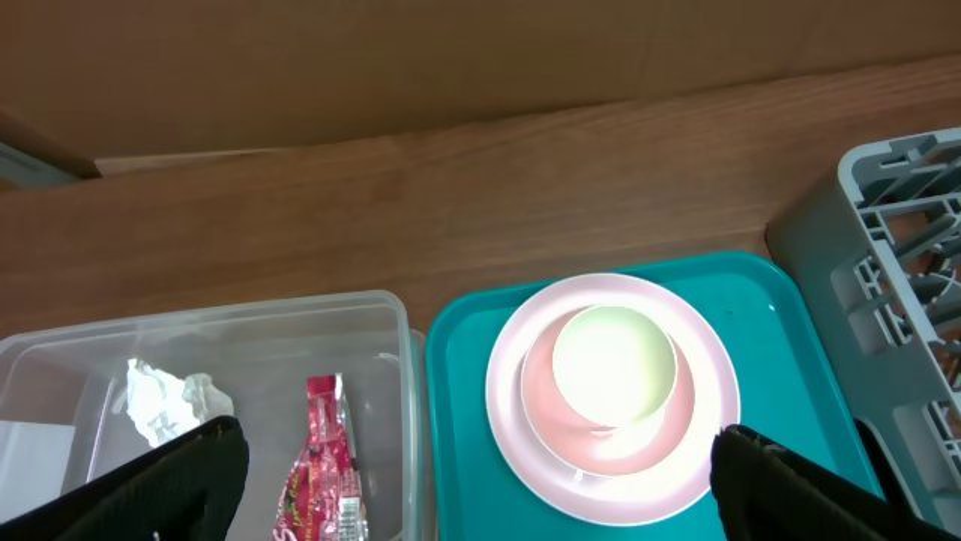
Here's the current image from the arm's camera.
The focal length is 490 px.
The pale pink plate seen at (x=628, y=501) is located two hundred ninety-seven millimetres from the end effector's fingertips.
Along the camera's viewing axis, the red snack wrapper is three hundred fifty-eight millimetres out.
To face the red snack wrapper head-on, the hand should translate one hundred eighteen millimetres to the left and two hundred forty-five millimetres down.
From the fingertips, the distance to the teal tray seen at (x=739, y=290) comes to three hundred seventy-four millimetres.
